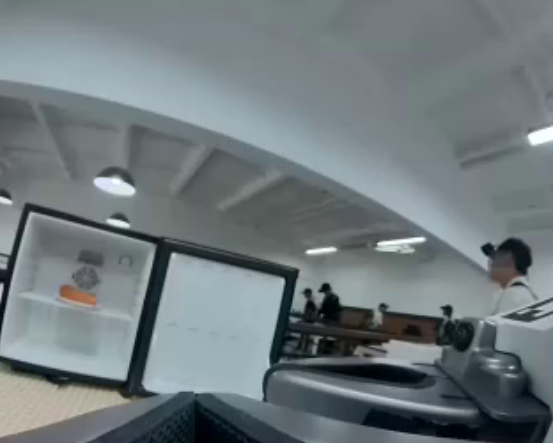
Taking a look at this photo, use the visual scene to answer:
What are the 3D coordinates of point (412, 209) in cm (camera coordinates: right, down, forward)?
(138.6, -13.7, 281.0)

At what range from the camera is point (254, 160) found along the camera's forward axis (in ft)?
6.686

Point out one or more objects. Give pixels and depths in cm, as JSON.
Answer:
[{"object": "orange food", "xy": [78, 295], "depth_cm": 60.8}]

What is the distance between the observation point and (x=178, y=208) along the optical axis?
4.465 m

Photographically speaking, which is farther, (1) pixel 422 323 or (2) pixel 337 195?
(1) pixel 422 323

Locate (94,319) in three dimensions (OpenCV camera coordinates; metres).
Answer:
(-0.600, 0.330, 0.720)

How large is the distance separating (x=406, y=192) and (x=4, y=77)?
346.8 centimetres

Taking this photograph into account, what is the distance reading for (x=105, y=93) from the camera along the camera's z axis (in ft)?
4.578

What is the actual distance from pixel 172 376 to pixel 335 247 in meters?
5.151

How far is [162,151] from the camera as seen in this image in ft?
12.223

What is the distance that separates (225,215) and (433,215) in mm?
3267

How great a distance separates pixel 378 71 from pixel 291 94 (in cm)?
117.1

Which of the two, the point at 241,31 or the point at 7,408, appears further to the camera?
the point at 241,31

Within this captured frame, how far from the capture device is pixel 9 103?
7.398 ft

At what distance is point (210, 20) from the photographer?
188.9cm

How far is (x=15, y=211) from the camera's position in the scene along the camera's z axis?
119.06 inches

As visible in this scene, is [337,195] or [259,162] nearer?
[259,162]

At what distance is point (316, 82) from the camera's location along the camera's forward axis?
7.512ft
